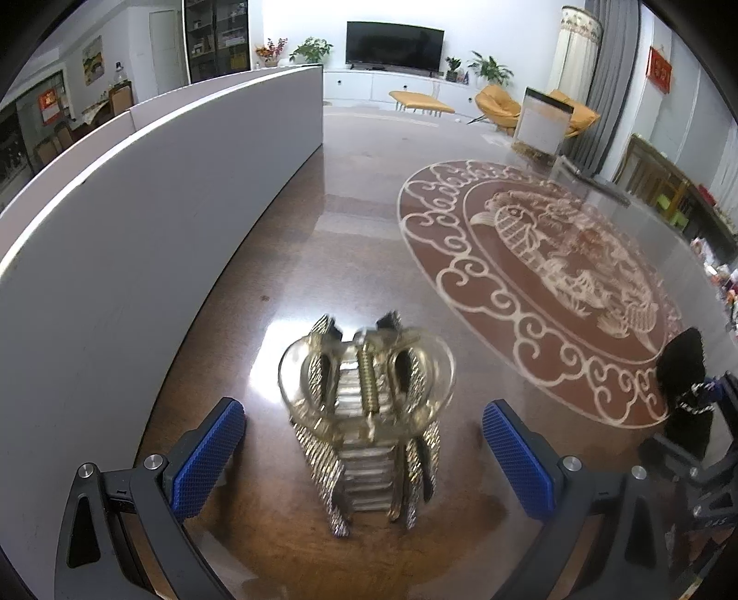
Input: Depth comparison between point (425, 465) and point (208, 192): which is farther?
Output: Point (208, 192), I'd say.
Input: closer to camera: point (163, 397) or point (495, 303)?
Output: Point (163, 397), it seems.
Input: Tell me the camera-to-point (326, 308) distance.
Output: That's 0.150 m.
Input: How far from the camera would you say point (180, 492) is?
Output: That's 0.055 m.
